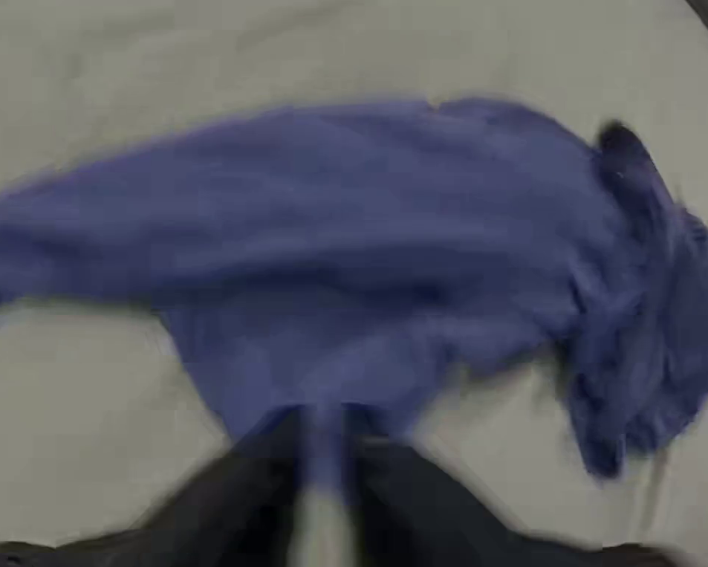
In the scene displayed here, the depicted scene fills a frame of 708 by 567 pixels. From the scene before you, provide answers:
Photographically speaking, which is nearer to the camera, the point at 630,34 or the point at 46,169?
the point at 46,169

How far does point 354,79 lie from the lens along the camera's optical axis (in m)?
0.254

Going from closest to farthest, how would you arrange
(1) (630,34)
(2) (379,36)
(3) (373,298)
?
(3) (373,298)
(2) (379,36)
(1) (630,34)

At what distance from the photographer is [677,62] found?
1.489ft

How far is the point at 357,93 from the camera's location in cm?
25.0

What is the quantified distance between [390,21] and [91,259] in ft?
0.906

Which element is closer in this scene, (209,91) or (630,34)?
(209,91)

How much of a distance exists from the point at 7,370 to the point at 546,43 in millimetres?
485

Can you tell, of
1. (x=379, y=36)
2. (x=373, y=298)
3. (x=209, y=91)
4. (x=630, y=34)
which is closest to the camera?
(x=373, y=298)

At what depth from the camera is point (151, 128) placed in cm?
20.4

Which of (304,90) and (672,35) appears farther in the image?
(672,35)

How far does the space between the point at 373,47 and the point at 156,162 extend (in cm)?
17.5

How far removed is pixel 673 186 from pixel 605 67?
0.479 feet

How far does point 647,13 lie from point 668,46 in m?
0.090

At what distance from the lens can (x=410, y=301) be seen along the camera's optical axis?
16.1cm

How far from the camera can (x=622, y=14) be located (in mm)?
450

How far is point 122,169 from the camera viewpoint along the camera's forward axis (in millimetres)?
191

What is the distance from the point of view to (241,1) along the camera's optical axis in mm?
254

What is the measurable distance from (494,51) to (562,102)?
2.87 inches

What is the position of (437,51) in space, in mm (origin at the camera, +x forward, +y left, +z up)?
(287, -68, 175)

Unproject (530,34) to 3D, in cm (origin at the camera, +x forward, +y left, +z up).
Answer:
(33.7, -17.7, 23.2)

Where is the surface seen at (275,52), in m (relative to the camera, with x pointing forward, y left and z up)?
(0.245, 0.050, 0.151)

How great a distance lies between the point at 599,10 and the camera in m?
0.424
